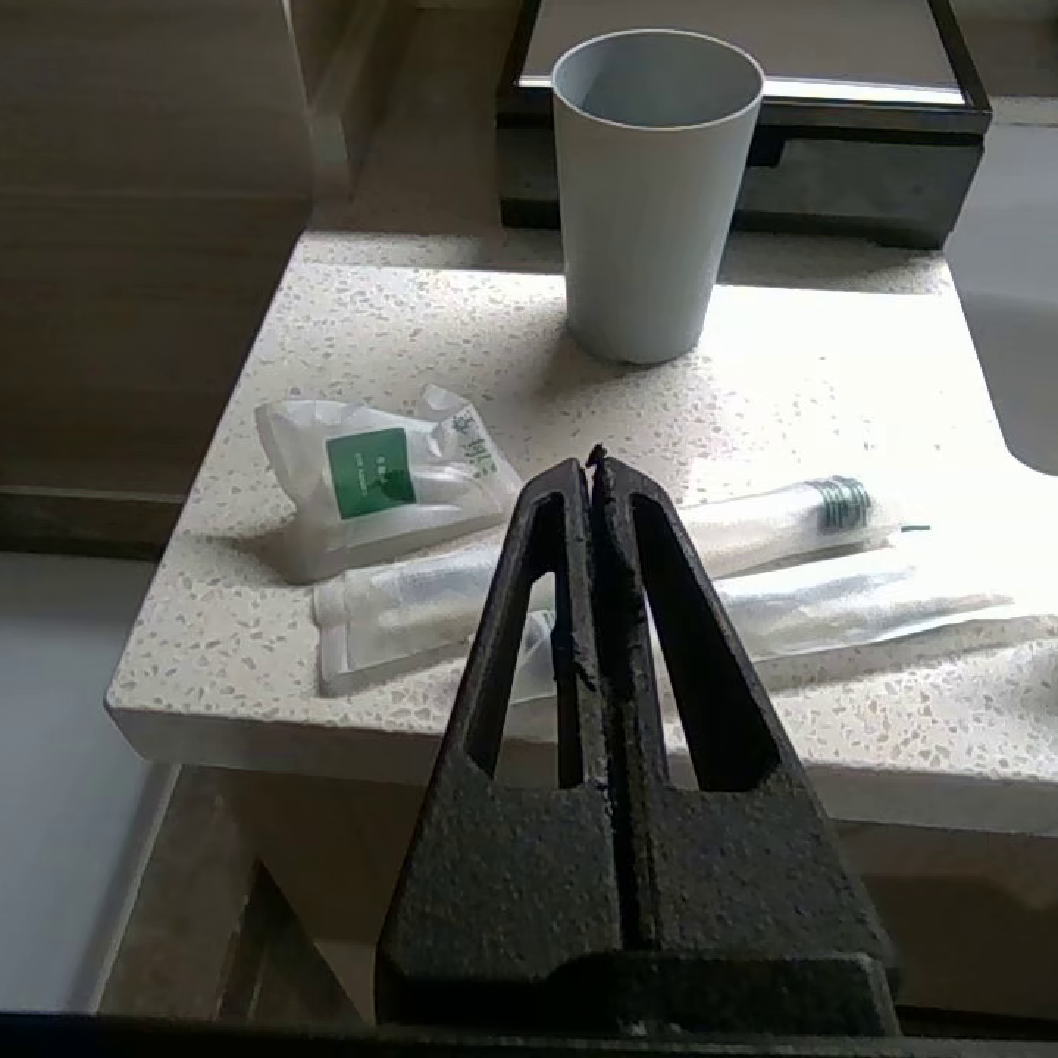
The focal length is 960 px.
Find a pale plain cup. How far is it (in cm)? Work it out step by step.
Pixel: (657, 90)
Opposite edges: (560, 196), (736, 196)
Span in pixels = 736 − 560 = 176 px
True span ≈ 6.5 cm
Depth = focal length × true span / span in pixels = 960 × 6.5 / 176 = 35.5 cm
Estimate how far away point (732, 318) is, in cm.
42.7
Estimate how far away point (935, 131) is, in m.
0.41
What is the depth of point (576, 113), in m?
0.33
